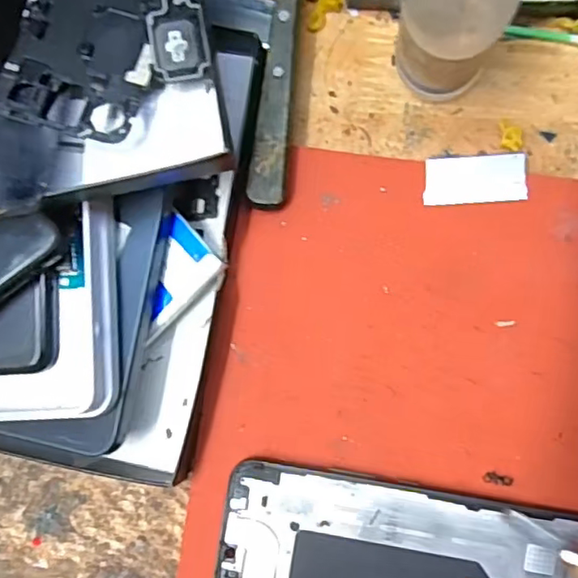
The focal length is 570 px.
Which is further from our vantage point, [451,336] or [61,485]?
[61,485]

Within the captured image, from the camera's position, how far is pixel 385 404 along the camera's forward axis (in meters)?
0.226

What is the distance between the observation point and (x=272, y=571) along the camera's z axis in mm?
220

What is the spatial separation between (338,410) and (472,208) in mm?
97

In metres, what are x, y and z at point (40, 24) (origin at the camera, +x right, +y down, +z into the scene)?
(-0.083, -0.089, 0.213)

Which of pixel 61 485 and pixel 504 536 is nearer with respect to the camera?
pixel 504 536

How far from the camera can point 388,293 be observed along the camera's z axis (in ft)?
0.754

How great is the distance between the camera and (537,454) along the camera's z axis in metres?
0.213

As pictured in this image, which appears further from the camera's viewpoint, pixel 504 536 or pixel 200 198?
pixel 200 198

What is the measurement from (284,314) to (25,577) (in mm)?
160

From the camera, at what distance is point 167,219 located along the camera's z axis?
9.09 inches

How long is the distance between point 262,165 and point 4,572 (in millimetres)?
205

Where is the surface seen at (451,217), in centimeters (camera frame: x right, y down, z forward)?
(6.6, -2.8, 22.8)

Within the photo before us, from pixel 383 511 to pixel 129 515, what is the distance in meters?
0.108

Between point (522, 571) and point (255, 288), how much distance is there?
0.503 ft

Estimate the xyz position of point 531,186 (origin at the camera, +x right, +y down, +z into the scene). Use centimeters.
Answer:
(9.6, -4.0, 22.2)

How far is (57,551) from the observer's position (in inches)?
9.68

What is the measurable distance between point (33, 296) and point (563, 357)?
0.204 metres

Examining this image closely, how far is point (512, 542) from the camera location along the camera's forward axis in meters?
0.206

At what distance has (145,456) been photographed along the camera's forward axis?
9.27 inches

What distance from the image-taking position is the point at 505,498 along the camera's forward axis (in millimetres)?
212
